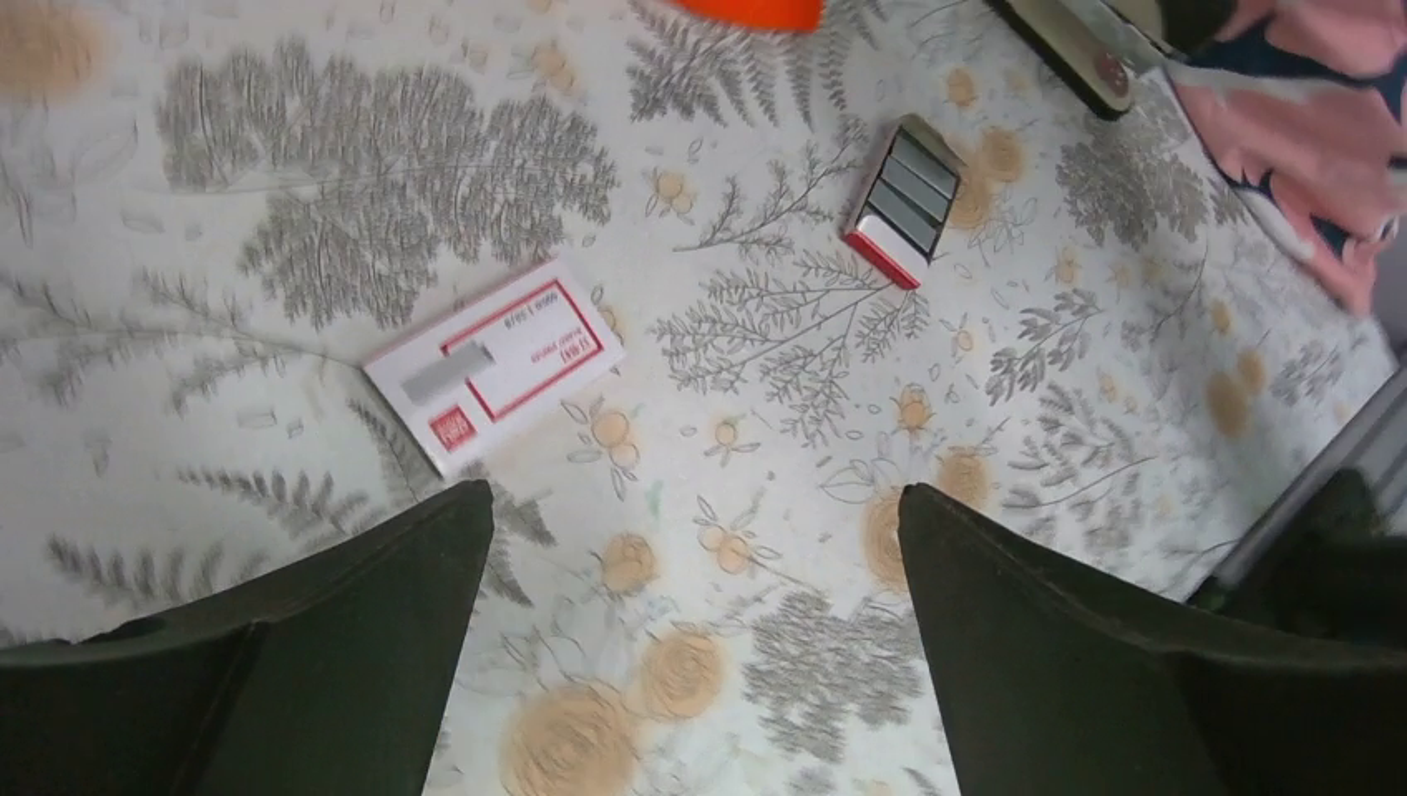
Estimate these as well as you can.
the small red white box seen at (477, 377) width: 39 mm
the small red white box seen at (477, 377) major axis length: 66 mm
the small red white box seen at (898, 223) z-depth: 301 mm
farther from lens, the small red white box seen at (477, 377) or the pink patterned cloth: The pink patterned cloth
